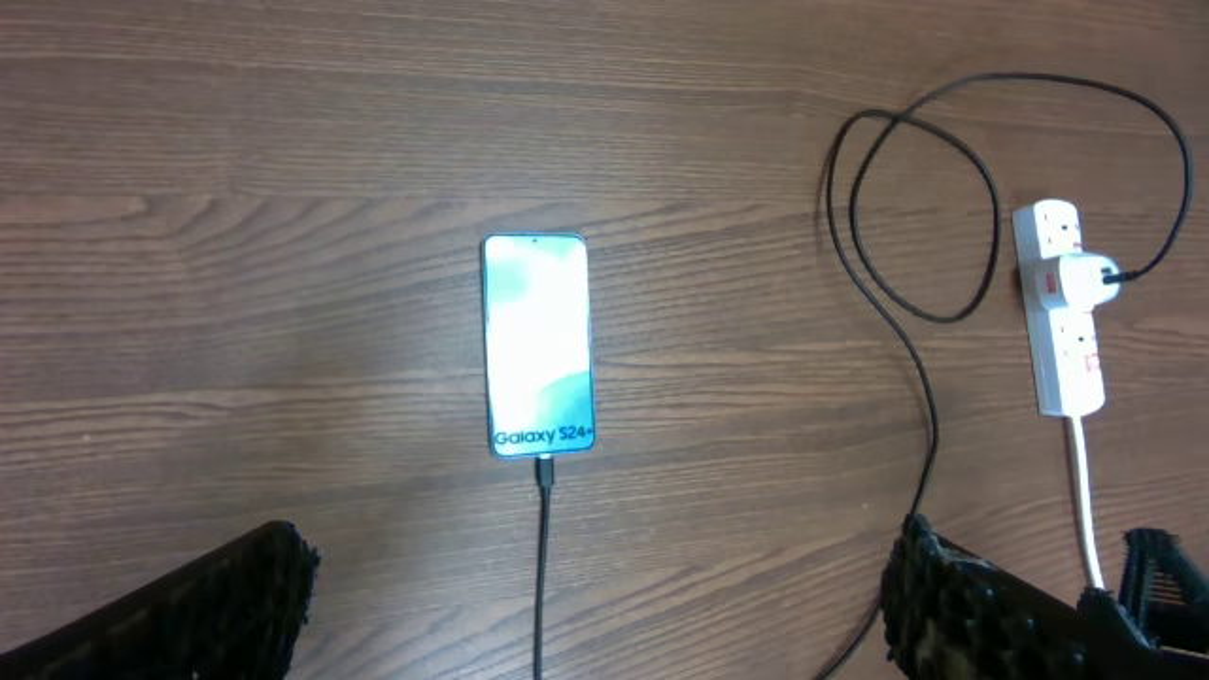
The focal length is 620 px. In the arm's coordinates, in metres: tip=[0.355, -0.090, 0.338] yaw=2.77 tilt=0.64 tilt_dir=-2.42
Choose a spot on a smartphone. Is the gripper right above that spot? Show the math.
Smartphone: pixel (535, 263)
Going straight down, the gripper lands at: (441, 437)
Offset right in the picture ≈ 0.062 m
Offset up in the picture ≈ 0.125 m
Picture right, in the arm's axes = (cos(yaw), sin(yaw)) = (cos(2.77), sin(2.77)) = (-0.932, 0.363)
Picture up, in the arm's axes = (-sin(yaw), cos(yaw)) = (-0.363, -0.932)
Move = offset right × picture right + offset up × picture up = 0.062 × (-0.932, 0.363) + 0.125 × (-0.363, -0.932) = (-0.103, -0.094) m
Goal = tip + move = (0.355, -0.090) + (-0.103, -0.094) = (0.252, -0.184) m
Length of the move = √((-0.103)² + (-0.094)²) = 0.139 m
Lined up (within 0.02 m)? 0.139 ≥ 0.02, so no
